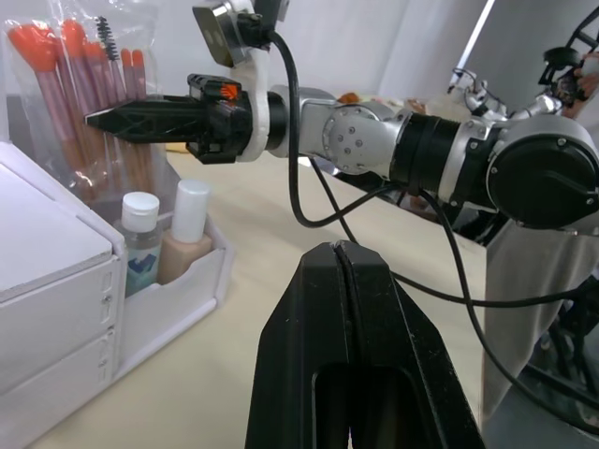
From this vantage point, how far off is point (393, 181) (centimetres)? 31.2 cm from the camera.
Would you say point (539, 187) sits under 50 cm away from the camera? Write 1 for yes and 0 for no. 1
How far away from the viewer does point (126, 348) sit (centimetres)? Estimated at 24.0 cm.
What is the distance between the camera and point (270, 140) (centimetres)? Roughly 31.0 cm.
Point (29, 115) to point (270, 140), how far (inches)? That's roughly 6.5 in.
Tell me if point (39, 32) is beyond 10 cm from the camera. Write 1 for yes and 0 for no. 1
